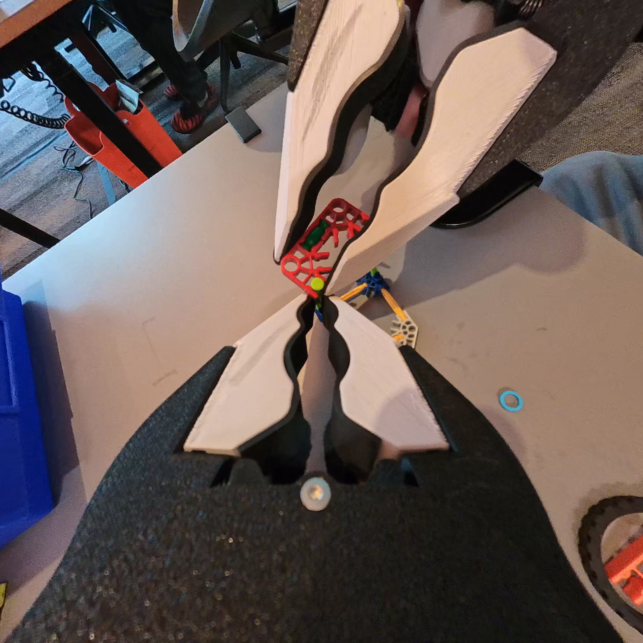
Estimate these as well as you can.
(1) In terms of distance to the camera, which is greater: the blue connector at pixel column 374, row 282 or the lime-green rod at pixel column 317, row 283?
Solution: Looks like the blue connector.
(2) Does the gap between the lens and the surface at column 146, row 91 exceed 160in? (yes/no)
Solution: no
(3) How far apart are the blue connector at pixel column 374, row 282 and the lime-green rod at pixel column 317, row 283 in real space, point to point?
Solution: Roughly 2.0in.
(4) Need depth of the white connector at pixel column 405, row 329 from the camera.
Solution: About 6.0in from the camera.
